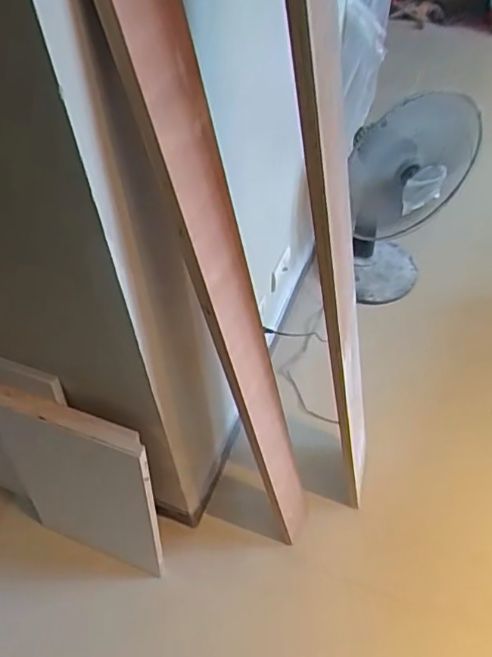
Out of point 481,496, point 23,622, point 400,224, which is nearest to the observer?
point 23,622

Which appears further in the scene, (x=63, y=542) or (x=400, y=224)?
(x=400, y=224)

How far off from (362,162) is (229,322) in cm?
80.4

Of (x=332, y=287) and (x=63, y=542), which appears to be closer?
(x=332, y=287)

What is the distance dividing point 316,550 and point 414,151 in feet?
3.246

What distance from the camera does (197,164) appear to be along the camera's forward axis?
627 millimetres

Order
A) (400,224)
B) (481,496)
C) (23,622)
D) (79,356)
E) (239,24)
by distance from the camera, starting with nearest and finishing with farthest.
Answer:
(239,24), (79,356), (23,622), (481,496), (400,224)

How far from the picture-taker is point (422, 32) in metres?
2.508

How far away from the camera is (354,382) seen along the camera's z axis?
41.15 inches

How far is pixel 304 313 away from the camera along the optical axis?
1721 mm

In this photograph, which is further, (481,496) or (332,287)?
(481,496)

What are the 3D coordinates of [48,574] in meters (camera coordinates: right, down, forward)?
(-0.451, 0.561, 1.200)

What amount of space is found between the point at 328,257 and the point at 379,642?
886 mm

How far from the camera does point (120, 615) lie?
1.191 meters

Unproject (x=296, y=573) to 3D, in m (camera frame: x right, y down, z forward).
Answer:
(0.116, 0.565, 1.237)

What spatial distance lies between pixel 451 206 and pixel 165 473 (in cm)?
136.0

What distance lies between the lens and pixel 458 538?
4.060 feet

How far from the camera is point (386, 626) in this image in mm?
1184

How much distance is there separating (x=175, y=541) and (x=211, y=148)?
37.88 inches

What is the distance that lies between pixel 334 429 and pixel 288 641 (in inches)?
20.03

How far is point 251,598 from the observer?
1227 millimetres

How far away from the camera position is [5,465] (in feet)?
4.024

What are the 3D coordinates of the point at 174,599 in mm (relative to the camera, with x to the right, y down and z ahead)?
(-165, 627, 1223)
